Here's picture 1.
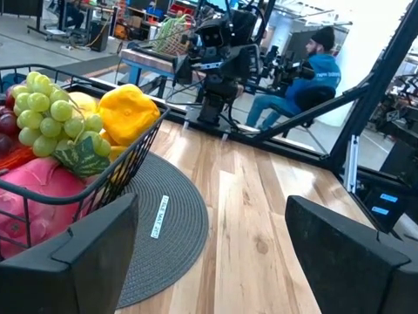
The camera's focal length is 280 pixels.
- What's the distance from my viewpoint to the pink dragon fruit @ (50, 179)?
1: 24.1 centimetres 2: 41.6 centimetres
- 1
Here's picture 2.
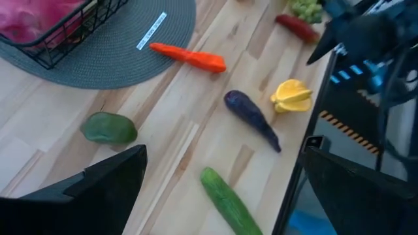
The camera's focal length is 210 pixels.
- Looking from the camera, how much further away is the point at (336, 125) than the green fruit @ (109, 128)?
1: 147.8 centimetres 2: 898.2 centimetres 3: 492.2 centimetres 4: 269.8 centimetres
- 1
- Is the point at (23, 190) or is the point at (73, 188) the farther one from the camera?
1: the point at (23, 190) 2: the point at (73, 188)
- 1
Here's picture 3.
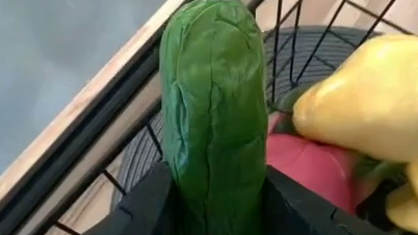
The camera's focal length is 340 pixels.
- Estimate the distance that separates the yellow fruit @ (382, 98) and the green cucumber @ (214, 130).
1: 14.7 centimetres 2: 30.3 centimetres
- 1
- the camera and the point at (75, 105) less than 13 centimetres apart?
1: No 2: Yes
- 1
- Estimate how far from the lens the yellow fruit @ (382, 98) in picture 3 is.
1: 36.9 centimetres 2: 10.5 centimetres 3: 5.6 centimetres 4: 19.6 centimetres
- 4
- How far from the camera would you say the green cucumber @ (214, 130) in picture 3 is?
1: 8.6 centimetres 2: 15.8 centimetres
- 1
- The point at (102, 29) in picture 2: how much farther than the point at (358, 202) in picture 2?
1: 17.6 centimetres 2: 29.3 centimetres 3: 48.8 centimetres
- 2
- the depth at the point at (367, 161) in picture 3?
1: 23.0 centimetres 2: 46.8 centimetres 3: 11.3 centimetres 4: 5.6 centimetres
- 1
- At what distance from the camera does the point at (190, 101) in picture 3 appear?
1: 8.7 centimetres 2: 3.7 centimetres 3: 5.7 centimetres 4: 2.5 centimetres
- 1
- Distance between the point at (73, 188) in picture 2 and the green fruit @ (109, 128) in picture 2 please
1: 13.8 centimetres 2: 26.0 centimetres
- 2
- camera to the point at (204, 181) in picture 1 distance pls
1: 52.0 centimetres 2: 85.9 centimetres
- 1
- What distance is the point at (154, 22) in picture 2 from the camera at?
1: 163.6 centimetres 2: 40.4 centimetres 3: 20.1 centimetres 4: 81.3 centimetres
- 2
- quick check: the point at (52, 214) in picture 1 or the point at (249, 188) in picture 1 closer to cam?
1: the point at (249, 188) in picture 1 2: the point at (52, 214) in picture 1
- 2
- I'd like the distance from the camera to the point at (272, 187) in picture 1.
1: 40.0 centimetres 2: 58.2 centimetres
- 2
